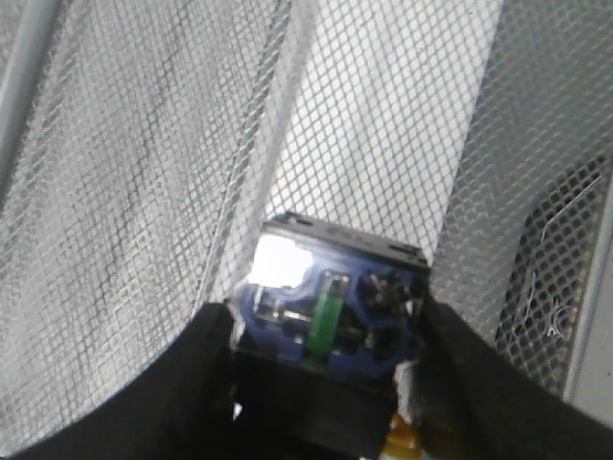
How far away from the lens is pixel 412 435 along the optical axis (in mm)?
114

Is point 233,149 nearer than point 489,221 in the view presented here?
No

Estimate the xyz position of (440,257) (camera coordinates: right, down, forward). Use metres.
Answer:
(0.063, 0.013, 0.256)

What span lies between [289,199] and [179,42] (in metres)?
0.098

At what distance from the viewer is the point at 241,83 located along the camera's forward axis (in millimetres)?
274

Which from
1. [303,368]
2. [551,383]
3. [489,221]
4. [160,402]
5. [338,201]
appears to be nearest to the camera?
[160,402]

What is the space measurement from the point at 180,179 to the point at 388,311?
19.1cm

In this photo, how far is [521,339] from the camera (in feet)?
0.643

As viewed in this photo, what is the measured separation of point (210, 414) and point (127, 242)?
197mm

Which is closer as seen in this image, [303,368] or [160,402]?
[160,402]

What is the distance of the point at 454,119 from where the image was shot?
260mm

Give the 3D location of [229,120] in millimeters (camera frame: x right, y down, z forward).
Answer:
(-39, -55, 274)

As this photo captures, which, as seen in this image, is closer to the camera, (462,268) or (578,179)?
(578,179)

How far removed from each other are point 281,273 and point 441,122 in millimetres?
179

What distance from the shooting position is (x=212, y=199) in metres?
0.273

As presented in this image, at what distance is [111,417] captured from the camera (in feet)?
0.248

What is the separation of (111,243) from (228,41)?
11.8 centimetres

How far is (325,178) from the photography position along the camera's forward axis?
267mm

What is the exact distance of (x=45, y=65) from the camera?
0.394 feet

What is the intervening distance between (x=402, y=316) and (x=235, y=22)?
217 mm

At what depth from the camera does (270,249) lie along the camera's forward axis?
108 mm

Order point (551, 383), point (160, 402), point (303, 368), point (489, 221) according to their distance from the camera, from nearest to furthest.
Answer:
point (160, 402)
point (303, 368)
point (551, 383)
point (489, 221)

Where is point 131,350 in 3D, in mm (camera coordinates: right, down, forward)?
(-88, 61, 280)
